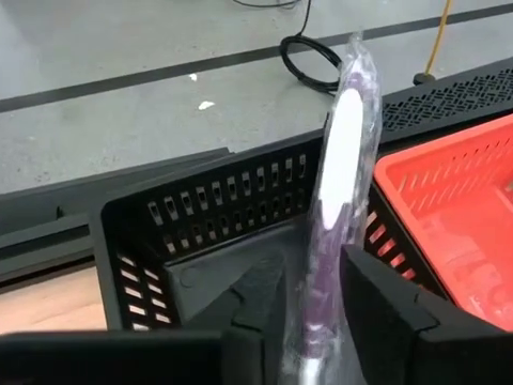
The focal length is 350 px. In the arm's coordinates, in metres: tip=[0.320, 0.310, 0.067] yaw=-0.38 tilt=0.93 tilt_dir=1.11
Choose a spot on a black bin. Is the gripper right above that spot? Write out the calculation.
Black bin: at (201, 214)
Spot straight below the gripper: (297, 286)
Offset right in the image ≈ -0.041 m
Offset up in the image ≈ 0.033 m
Image right, in the arm's axes = (cos(yaw), sin(yaw)) = (cos(-0.38), sin(-0.38)) = (0.929, -0.371)
Image up, in the arm's axes = (-sin(yaw), cos(yaw)) = (0.371, 0.929)
Move = offset right × image right + offset up × image up = -0.041 × (0.929, -0.371) + 0.033 × (0.371, 0.929) = (-0.026, 0.046) m
New position = tip + move = (0.320, 0.310) + (-0.026, 0.046) = (0.294, 0.356) m
Length of the move = √((-0.026)² + 0.046²) = 0.053 m
Lined up (within 0.02 m)? 0.053 ≥ 0.02, so no
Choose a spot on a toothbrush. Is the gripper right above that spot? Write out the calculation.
Toothbrush: at (338, 160)
Spot straight below the gripper: (297, 286)
Offset right in the image ≈ 0.014 m
Offset up in the image ≈ 0.043 m
Image right, in the arm's axes = (cos(yaw), sin(yaw)) = (cos(-0.38), sin(-0.38)) = (0.929, -0.371)
Image up, in the arm's axes = (-sin(yaw), cos(yaw)) = (0.371, 0.929)
Move = offset right × image right + offset up × image up = 0.014 × (0.929, -0.371) + 0.043 × (0.371, 0.929) = (0.029, 0.035) m
New position = tip + move = (0.320, 0.310) + (0.029, 0.035) = (0.349, 0.345) m
Length of the move = √(0.029² + 0.035²) = 0.045 m
Lined up (within 0.02 m)? 0.045 ≥ 0.02, so no
